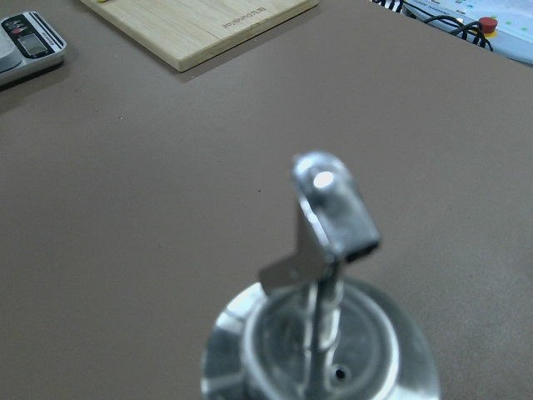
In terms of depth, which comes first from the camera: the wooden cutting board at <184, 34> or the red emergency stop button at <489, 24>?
the wooden cutting board
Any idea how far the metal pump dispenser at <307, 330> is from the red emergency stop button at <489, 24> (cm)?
62.2 cm
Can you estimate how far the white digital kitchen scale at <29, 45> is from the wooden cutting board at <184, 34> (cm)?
19.2 cm
